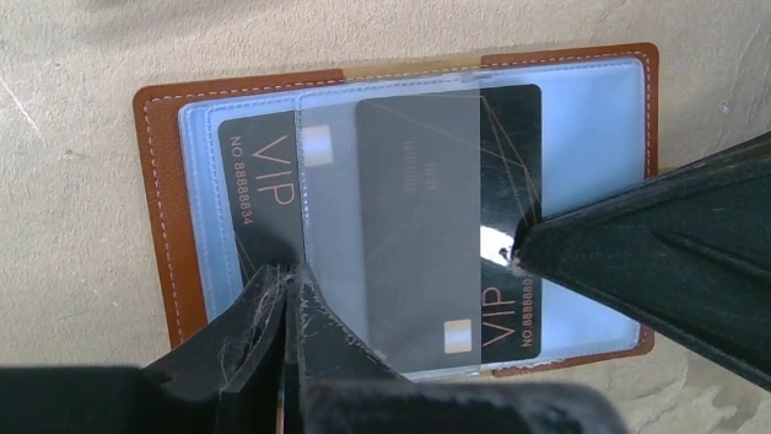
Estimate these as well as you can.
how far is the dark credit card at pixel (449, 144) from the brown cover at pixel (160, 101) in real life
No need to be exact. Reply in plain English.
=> Measured in 3D, the distance from the brown cover at pixel (160, 101) to the dark credit card at pixel (449, 144) is 3 inches.
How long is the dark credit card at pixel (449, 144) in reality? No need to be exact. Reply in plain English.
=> Physically, the dark credit card at pixel (449, 144) is about 3 inches in length.
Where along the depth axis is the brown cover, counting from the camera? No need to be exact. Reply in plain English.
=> Seen from the camera, the brown cover lies at a depth of 6 inches.
